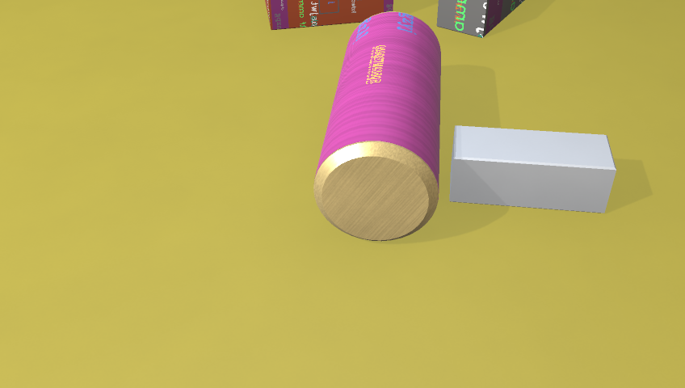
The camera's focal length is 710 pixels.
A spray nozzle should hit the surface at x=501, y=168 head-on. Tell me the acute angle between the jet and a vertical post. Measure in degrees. 90 deg
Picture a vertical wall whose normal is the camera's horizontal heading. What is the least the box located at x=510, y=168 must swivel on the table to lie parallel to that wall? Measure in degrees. 8 deg
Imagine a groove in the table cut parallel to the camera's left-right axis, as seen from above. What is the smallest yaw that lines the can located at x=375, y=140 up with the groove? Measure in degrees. 83 deg
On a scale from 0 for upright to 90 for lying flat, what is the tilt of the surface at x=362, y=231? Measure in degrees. 0 deg
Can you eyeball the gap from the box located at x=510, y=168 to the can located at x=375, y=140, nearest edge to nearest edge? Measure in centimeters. 0.6 cm
